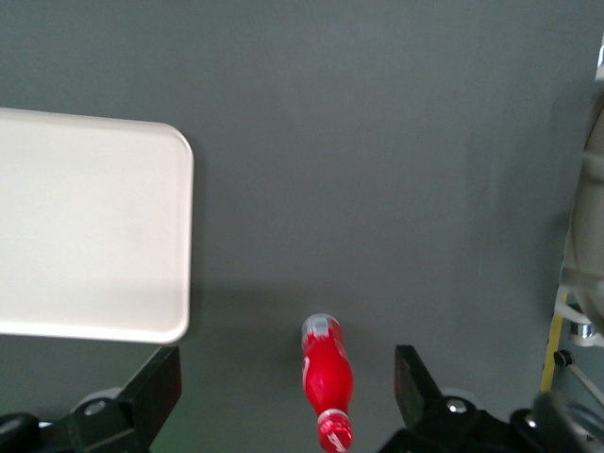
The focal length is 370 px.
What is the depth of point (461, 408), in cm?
9.2
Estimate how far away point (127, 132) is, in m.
0.410
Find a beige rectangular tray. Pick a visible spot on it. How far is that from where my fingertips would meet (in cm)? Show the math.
Where the fingertips would meet: at (283, 352), depth ≈ 15.5 cm
Beige rectangular tray: at (85, 236), depth ≈ 43.0 cm
Forward = object depth − fingertip depth = 43.0 − 15.5 = 27.5 cm
Right of the fingertips ≈ -25.4 cm
Down from the fingertips ≈ -4.2 cm
Straight-line distance = √(forward² + right² + down²) = √(27.5² + (-25.4)² + (-4.2)²) = 37.7 cm
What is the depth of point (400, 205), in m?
0.448
